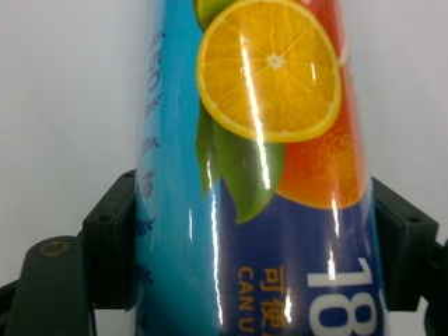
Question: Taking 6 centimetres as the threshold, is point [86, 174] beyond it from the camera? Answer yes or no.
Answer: yes

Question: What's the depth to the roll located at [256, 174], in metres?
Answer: Roughly 0.064 metres.

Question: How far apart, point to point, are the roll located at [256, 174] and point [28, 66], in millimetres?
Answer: I get 126 millimetres.

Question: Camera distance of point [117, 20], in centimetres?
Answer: Around 14.0 centimetres.

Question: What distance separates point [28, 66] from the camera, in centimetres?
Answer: Somewhere near 13.3 centimetres.

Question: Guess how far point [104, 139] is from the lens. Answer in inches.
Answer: 5.1 inches, roughly.

